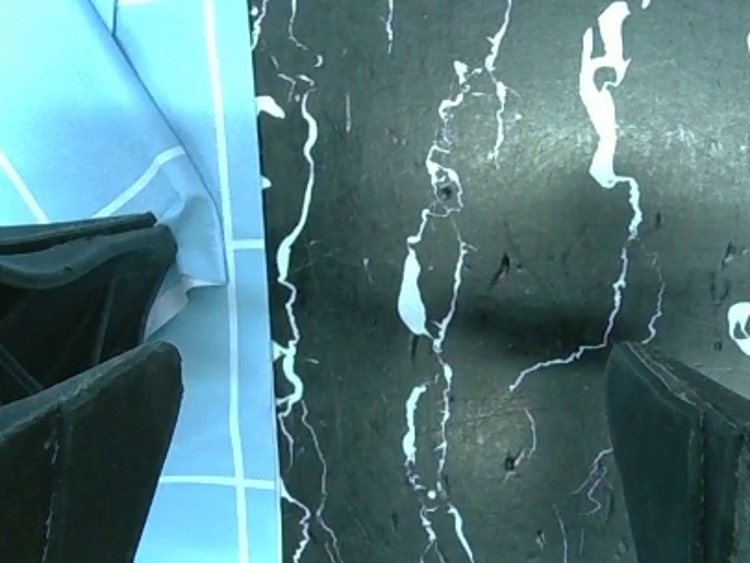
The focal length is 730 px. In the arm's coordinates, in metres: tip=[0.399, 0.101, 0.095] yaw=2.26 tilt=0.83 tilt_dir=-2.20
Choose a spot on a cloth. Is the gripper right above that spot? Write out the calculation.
Cloth: pixel (45, 63)
Spot straight below the gripper: (464, 307)
Error right in the image ≈ -0.140 m
Error up in the image ≈ 0.078 m
Image right, in the arm's axes = (cos(yaw), sin(yaw)) = (cos(2.26), sin(2.26)) = (-0.636, 0.772)
Image up, in the arm's axes = (-sin(yaw), cos(yaw)) = (-0.772, -0.636)
Move = error right × image right + error up × image up = -0.140 × (-0.636, 0.772) + 0.078 × (-0.772, -0.636) = (0.029, -0.158) m
Target = tip + move = (0.399, 0.101) + (0.029, -0.158) = (0.428, -0.057) m
Length of the move = √(0.029² + (-0.158)²) = 0.161 m
Lined up (within 0.02 m)? 0.161 ≥ 0.02, so no
